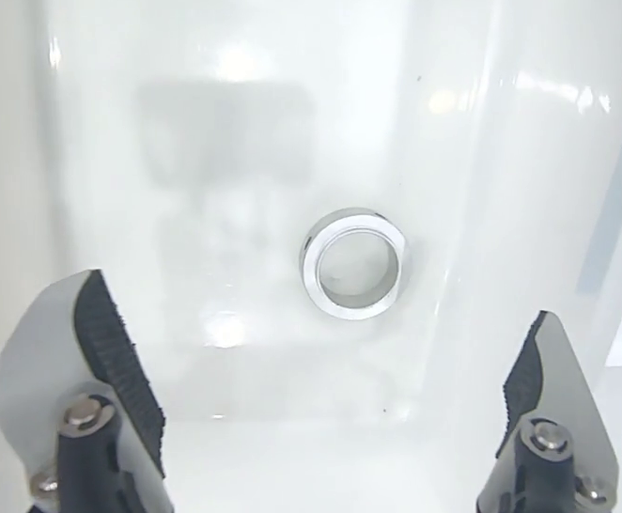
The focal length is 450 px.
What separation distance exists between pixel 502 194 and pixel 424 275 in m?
0.051

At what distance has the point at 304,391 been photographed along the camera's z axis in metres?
0.228

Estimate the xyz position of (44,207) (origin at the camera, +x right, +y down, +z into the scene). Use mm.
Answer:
(-109, -20, 186)

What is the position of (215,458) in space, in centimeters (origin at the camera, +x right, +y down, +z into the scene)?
(-5.2, 11.0, 23.5)

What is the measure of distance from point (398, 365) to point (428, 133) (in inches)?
4.48

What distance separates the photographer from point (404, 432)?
24.3cm

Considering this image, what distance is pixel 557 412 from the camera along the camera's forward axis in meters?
0.086

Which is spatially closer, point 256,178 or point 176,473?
point 256,178

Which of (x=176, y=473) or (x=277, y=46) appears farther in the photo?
(x=176, y=473)

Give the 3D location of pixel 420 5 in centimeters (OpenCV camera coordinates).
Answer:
(4.3, -9.8, 18.2)

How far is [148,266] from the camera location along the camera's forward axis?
19.9cm

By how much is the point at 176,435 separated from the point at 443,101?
0.675ft

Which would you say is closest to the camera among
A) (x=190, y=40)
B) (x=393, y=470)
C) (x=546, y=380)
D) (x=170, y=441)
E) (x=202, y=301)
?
(x=546, y=380)

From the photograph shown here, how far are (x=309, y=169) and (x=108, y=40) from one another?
0.292ft

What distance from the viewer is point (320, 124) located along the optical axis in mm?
191

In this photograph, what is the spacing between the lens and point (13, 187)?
17.7cm

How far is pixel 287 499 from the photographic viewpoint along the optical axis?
0.251 meters

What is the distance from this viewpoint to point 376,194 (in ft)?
0.663

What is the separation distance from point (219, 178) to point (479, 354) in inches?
6.20

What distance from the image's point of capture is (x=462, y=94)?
0.194 m

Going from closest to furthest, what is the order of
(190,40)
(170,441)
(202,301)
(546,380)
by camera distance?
1. (546,380)
2. (190,40)
3. (202,301)
4. (170,441)

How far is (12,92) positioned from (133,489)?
162 mm

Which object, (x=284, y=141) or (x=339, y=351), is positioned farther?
(x=339, y=351)
